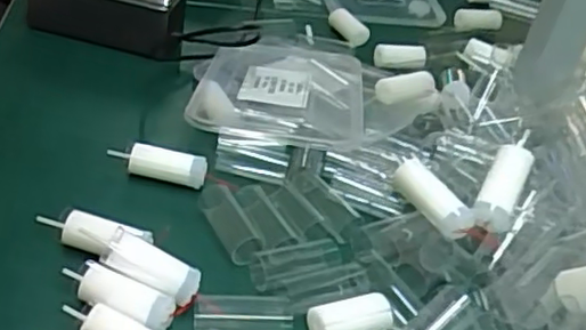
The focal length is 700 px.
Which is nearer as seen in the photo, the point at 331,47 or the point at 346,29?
the point at 331,47

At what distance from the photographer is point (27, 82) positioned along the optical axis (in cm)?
53.3

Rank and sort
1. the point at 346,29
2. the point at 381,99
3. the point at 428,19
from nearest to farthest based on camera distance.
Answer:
the point at 381,99 < the point at 346,29 < the point at 428,19

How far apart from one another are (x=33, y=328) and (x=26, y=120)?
202mm

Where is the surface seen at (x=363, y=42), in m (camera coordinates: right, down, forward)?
(0.065, -0.115, 0.664)

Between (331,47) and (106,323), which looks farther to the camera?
(331,47)

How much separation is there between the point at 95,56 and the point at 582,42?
38.5 centimetres

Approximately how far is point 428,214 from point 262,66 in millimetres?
222

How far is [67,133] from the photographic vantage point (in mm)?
481

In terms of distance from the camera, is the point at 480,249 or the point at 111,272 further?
the point at 480,249

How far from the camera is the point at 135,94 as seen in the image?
20.95 inches

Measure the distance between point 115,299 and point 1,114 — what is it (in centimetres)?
21.3

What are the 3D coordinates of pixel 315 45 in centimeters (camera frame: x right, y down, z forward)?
(1.9, -10.5, 61.5)

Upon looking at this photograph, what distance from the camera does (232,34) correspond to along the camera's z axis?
0.579 meters

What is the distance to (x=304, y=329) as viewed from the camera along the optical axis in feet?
1.260

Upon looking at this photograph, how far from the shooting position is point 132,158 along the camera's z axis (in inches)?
17.59

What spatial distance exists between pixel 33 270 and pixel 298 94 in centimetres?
24.0

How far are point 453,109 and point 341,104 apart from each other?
3.71 inches

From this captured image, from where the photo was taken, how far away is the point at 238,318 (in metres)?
0.366

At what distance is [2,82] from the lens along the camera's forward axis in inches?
20.53

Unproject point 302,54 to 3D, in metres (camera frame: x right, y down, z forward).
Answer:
(0.008, -0.094, 0.593)

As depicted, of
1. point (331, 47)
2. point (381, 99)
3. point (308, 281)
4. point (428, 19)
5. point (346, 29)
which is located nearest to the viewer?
point (308, 281)

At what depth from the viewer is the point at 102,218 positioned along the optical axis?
0.385 meters
